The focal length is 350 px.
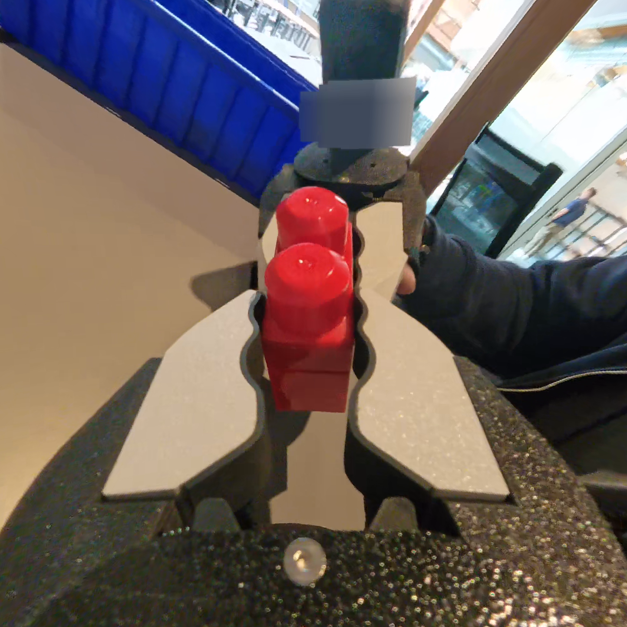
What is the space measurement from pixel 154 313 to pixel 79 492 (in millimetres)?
162

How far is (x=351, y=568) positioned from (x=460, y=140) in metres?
1.849

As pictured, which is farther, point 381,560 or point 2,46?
point 2,46

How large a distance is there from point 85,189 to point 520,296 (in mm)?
426

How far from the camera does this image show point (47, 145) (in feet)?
0.860

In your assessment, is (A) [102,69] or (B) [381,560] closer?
(B) [381,560]

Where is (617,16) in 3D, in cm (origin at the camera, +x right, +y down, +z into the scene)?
(271.7, -265.3, 326.6)

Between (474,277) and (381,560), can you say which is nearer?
(381,560)

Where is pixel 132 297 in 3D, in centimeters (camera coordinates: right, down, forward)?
(-10.9, -0.9, 20.8)

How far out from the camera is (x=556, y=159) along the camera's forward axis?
313.1cm

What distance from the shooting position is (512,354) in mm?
415

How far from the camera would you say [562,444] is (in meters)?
0.323

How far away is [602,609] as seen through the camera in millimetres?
47

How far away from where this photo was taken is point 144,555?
0.157 feet

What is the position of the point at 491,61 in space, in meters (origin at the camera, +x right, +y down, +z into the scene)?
(0.699, -0.988, 1.423)

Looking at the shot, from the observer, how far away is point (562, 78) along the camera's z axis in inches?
148.37

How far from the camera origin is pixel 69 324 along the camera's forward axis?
0.175m

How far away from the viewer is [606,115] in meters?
3.056

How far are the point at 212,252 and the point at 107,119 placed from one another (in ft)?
0.617

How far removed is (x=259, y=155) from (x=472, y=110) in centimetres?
151.7

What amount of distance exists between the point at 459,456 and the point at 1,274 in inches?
8.54
